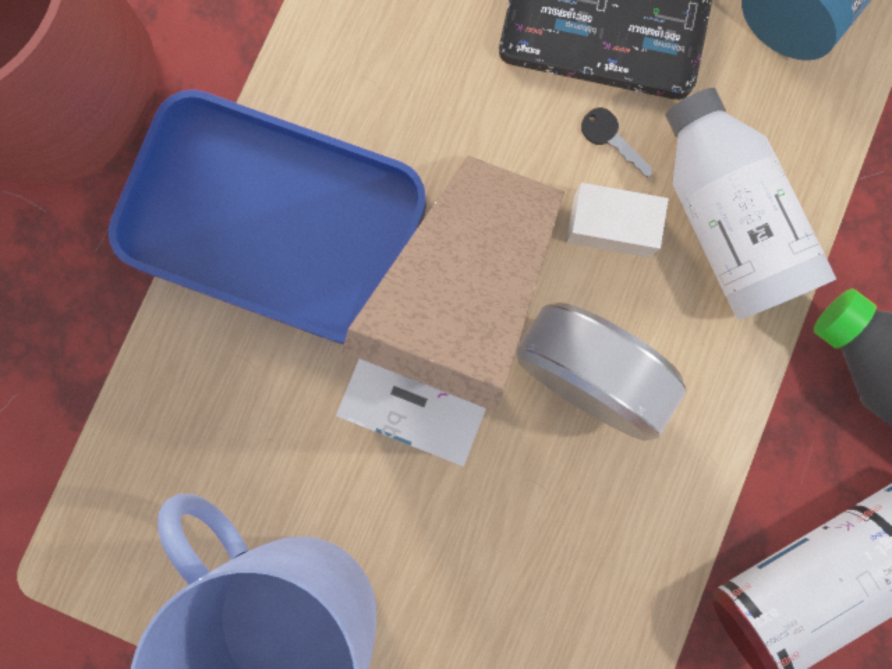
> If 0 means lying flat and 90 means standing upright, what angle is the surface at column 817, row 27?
90°
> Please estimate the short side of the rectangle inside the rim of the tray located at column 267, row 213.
10 cm
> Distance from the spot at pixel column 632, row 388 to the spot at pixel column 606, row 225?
11 cm
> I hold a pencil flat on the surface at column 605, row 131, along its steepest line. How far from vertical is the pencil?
89°
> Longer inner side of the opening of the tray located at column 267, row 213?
15 cm
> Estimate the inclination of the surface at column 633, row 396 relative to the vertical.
70°
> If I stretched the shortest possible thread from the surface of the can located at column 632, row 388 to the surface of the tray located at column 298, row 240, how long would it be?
8 cm
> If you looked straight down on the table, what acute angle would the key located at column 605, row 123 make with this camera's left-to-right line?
55°
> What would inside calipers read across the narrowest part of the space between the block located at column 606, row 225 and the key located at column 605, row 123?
2 cm
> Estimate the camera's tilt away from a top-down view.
7°
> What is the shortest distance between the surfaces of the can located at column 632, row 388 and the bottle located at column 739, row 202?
5 cm
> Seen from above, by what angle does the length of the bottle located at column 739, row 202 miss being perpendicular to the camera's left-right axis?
23°
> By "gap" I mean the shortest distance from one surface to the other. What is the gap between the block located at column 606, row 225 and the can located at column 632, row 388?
5 cm
